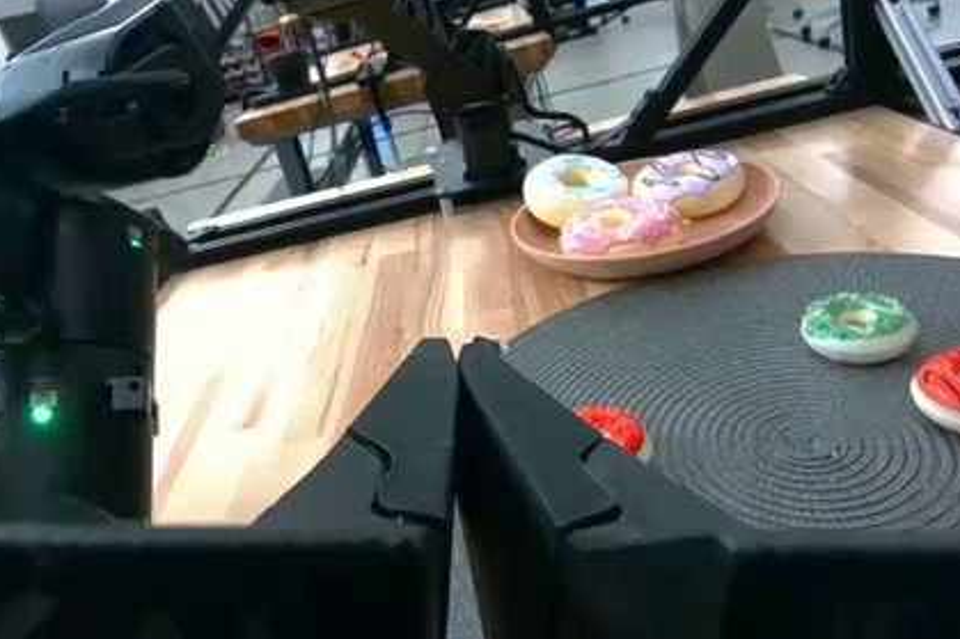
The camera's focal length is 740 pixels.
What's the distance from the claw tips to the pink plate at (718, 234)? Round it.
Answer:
around 17 in
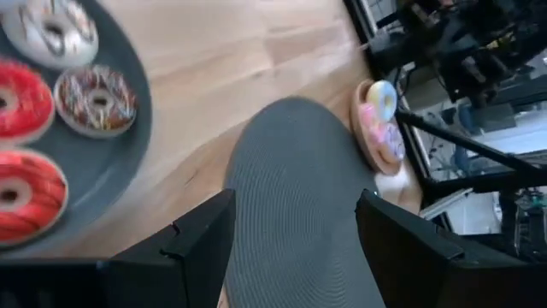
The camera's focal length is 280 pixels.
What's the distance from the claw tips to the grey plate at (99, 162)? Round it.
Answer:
around 6 in
